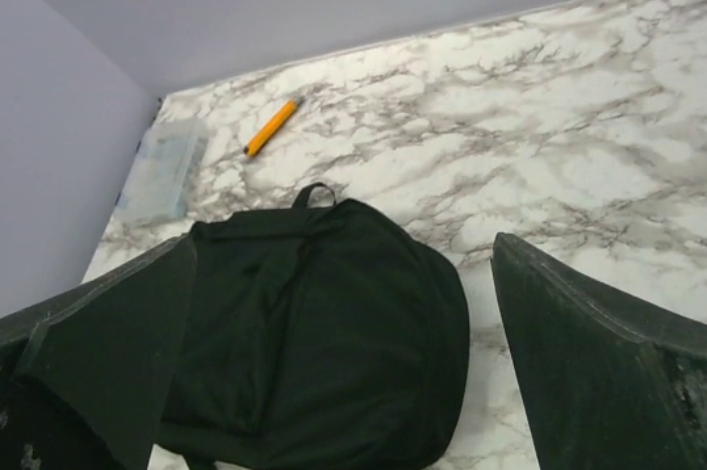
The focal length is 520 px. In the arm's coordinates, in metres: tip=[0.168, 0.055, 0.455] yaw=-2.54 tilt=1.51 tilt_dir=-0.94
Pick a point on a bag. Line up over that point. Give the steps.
Bag: pixel (323, 363)
Where the gripper would land: (555, 457)
Offset right in the picture ≈ -0.205 m
Offset up in the picture ≈ 0.094 m
Picture right, in the arm's axes = (cos(yaw), sin(yaw)) = (cos(-2.54), sin(-2.54)) = (-0.824, -0.566)
Picture up, in the arm's axes = (-sin(yaw), cos(yaw)) = (0.566, -0.824)
Move = offset right × picture right + offset up × picture up = -0.205 × (-0.824, -0.566) + 0.094 × (0.566, -0.824) = (0.222, 0.039) m
Goal = tip + move = (0.168, 0.055) + (0.222, 0.039) = (0.390, 0.094) m
Length of the move = √(0.222² + 0.039²) = 0.225 m
Lined up before the move (within 0.02 m)? 0.225 ≥ 0.02, so no
